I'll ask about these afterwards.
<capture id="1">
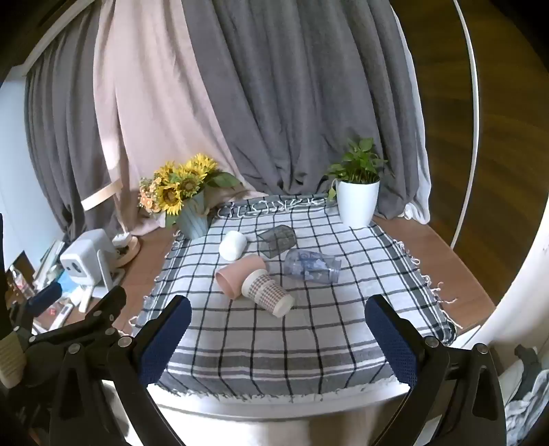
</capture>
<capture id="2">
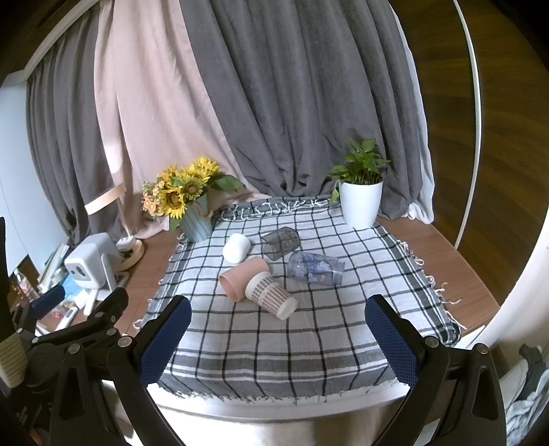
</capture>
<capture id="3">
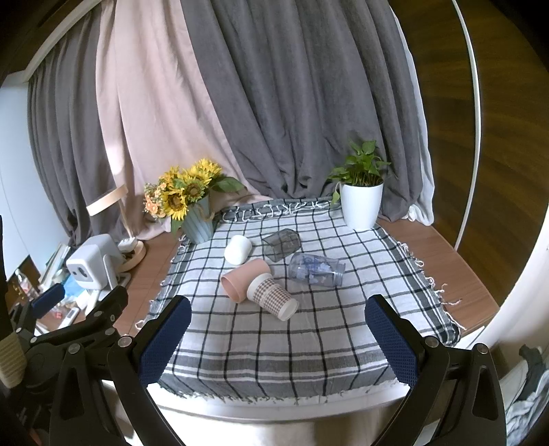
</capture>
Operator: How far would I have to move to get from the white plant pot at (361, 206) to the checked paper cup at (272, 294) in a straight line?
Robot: Roughly 374 mm
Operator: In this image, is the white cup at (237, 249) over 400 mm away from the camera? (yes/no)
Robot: Yes
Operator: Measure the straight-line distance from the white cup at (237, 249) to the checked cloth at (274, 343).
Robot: Roughly 279 mm
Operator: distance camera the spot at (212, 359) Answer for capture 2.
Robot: Roughly 342 mm
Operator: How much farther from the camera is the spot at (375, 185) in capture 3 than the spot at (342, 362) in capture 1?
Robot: 245 mm
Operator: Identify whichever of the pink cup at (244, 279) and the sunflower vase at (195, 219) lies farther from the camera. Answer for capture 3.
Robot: The sunflower vase
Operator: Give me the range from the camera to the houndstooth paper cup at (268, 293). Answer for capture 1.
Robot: Roughly 396 mm
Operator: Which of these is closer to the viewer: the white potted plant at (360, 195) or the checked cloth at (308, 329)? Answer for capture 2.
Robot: The checked cloth
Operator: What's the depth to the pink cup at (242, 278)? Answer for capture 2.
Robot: Roughly 441 mm
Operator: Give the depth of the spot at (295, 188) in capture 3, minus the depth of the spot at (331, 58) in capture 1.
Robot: 315 mm
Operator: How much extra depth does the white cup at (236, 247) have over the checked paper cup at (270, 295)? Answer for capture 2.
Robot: Roughly 163 mm
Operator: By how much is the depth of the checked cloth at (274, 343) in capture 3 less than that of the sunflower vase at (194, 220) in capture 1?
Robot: 294 mm
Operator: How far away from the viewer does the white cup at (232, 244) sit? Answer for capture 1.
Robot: Roughly 557 mm
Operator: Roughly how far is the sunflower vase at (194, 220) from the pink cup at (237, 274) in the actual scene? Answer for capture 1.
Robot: Roughly 319 mm
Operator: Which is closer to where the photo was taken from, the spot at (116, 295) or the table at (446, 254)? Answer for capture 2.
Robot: The spot at (116, 295)
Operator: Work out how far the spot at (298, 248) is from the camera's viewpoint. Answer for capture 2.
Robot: Roughly 597 mm
